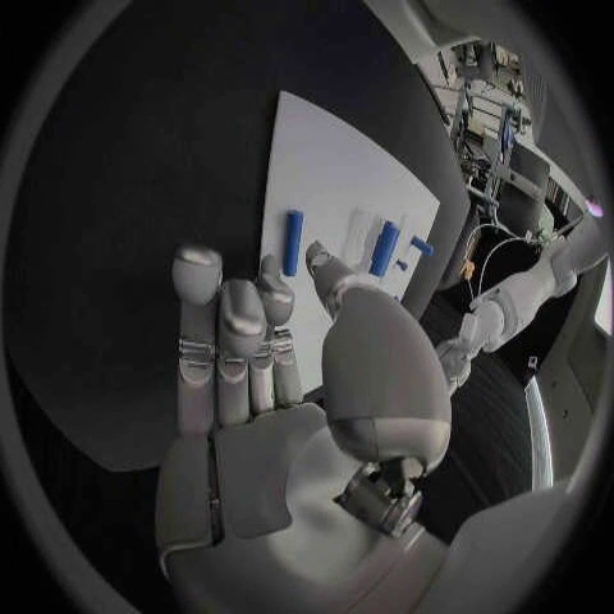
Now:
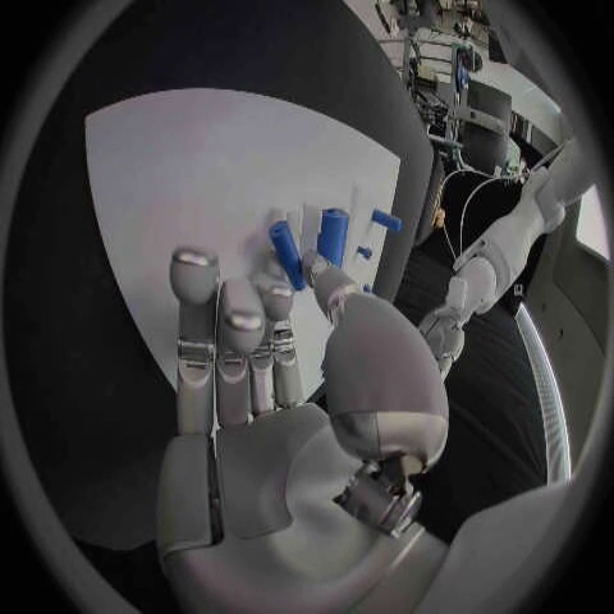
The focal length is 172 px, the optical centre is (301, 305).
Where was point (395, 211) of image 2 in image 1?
[430, 241]
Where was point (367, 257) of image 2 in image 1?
[403, 269]
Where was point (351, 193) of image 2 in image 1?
[400, 218]
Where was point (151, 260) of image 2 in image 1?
[287, 204]
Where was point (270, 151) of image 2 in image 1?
[363, 172]
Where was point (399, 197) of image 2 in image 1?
[435, 232]
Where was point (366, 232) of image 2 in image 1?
[405, 250]
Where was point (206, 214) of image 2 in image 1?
[324, 194]
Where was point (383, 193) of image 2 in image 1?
[422, 225]
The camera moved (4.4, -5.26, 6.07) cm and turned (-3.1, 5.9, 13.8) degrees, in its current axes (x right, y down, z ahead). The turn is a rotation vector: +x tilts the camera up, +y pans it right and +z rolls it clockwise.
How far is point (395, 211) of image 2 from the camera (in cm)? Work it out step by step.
Match in image 1: (430, 241)
Lens distortion: too large to triangulate
Estimated depth ≈ 32.7 cm
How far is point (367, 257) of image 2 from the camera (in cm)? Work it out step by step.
Match in image 1: (403, 269)
Lens distortion: too large to triangulate
Estimated depth ≈ 22.9 cm
